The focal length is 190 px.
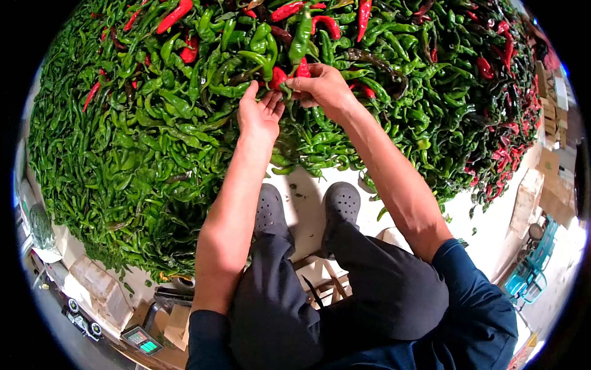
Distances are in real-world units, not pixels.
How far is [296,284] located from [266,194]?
29.2 centimetres

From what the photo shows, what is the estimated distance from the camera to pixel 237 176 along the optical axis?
28.1 centimetres

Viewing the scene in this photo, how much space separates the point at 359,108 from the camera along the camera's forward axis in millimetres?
269

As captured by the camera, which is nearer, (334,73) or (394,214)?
(334,73)

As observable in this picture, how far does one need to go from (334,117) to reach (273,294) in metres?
0.290

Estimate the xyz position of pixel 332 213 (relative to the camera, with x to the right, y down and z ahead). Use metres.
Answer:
(0.097, 0.081, 0.575)

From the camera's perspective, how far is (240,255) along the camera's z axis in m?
0.278

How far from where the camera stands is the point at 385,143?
0.896 feet

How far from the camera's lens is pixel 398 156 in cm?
27.3

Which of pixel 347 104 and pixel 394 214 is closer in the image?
pixel 347 104

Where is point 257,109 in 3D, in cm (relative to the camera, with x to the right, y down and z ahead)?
(-7.7, -13.8, 31.0)

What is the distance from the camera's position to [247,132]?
0.293 metres

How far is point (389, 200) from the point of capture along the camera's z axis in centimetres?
30.0

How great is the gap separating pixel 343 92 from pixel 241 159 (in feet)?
0.636

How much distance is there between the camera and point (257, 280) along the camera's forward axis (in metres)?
0.244

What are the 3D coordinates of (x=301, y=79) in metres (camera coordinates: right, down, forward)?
(0.001, -0.179, 0.280)

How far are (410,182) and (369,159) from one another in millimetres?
80

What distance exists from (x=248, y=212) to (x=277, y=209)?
24.9 cm

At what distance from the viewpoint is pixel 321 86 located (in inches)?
10.55

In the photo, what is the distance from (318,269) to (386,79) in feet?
2.259
